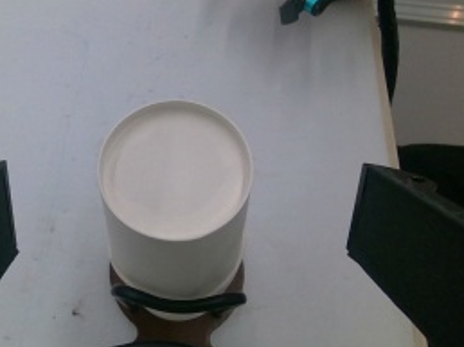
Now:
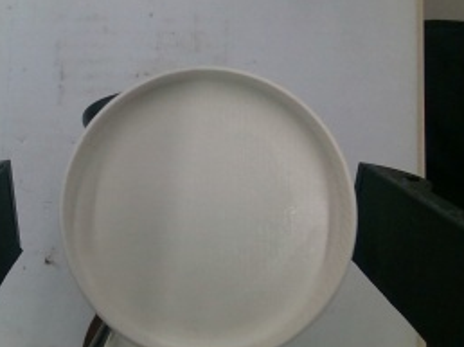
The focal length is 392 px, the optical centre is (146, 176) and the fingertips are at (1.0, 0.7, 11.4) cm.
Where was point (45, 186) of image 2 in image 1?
[80, 248]
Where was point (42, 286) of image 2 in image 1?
[67, 335]
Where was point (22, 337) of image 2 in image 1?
out of view
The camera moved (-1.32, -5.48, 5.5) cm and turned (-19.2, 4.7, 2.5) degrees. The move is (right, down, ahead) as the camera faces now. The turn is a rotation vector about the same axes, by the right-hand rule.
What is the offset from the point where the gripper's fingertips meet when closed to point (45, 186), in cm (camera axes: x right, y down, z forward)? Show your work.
Same point in image 1: (80, 248)
Lens distortion: small
Corrected for the turn = (80, 248) rotated by (19.2, -4.7, -2.5) degrees = (47, 119)
Disparity in y = 119 - 186 = -67 px
Pixels from centre = 119 - 176 = -57 px
Depth = (focal length × move down - pixels from centre × move ahead) / disparity = (392 × (-5.48) - (-57) × 5.5) / (-67) = (-2148.16 - (-313.5)) / (-67) = -1834.66 / (-67) = 27.4 cm
Right of the camera = (x - centre x) × depth / focal length = (45 - 146) × 27.4 / 392 = -7.1 cm
Down from the camera = (y - centre y) × depth / focal length = (186 - 176) × 27.4 / 392 = 0.7 cm
From the fingertips = (right, down, depth) - fingertips = (-7.1, 0.7, 27.4) - (1.0, 0.7, 11.4) = (-8.1, 0.0, 16.0) cm
Between the fingers? no
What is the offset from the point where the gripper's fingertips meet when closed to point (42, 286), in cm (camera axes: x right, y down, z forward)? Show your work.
Same point in image 1: (67, 335)
Lens distortion: small
Corrected for the turn = (67, 335) rotated by (19.2, -4.7, -2.5) degrees = (44, 201)
Disparity in y = 201 - 286 = -85 px
Pixels from centre = 201 - 176 = 25 px
Depth = (focal length × move down - pixels from centre × move ahead) / disparity = (392 × (-5.48) - 25 × 5.5) / (-85) = (-2148.16 - 137.5) / (-85) = -2285.66 / (-85) = 26.9 cm
Right of the camera = (x - centre x) × depth / focal length = (42 - 146) × 26.9 / 392 = -7.1 cm
Down from the camera = (y - centre y) × depth / focal length = (286 - 176) × 26.9 / 392 = 7.5 cm
From the fingertips = (right, down, depth) - fingertips = (-7.1, 7.5, 26.9) - (1.0, 0.7, 11.4) = (-8.1, 6.8, 15.5) cm
Between the fingers? no
